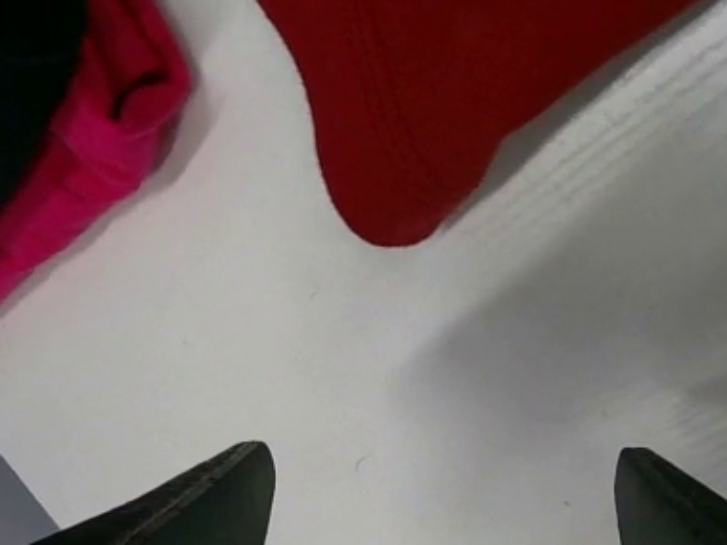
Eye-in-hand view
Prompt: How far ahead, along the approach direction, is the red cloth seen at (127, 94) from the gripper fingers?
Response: Approximately 8.2 centimeters.

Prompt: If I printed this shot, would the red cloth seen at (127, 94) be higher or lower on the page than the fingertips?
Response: Higher.

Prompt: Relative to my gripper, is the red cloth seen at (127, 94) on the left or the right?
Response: Left.

